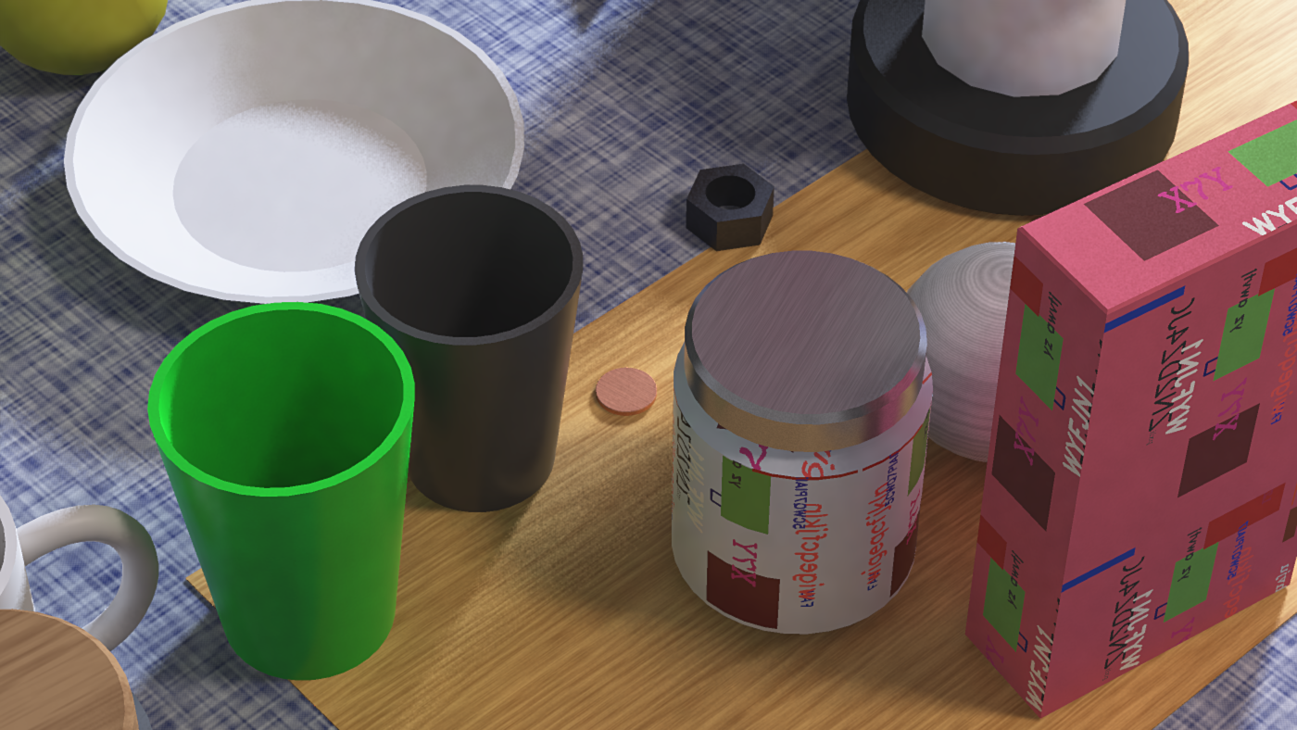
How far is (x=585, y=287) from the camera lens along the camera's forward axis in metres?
0.959

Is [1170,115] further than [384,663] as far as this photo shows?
Yes

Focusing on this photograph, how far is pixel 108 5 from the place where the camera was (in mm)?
993

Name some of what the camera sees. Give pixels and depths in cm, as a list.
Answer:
- plate [283,142]: 100.1 cm
- coin [626,391]: 92.4 cm

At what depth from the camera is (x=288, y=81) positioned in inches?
40.07

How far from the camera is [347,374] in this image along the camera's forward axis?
0.831m

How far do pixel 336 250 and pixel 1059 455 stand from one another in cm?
29.3

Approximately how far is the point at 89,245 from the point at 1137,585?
0.369 meters

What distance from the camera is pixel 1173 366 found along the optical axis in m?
0.753

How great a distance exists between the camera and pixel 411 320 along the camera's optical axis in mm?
887

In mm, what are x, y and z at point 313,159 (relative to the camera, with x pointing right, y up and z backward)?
(-113, 69, -995)

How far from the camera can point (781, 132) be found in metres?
1.011

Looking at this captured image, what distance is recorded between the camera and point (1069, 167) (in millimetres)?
963

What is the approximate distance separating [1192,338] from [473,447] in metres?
0.224

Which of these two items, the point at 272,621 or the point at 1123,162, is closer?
the point at 272,621

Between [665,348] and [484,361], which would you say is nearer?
[484,361]

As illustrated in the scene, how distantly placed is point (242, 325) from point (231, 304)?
0.135 metres

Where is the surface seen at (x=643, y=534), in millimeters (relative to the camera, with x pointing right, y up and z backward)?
(-2, -51, -886)
